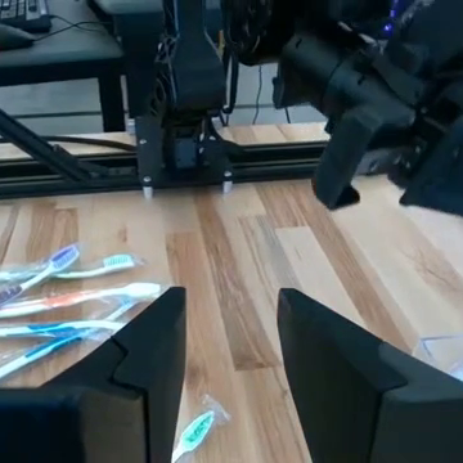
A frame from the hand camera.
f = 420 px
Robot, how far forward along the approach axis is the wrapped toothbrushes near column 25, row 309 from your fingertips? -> about 240 mm
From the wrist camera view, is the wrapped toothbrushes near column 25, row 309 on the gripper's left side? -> yes
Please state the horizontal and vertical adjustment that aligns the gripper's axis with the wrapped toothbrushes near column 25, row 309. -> 167 mm to the left, 146 mm down
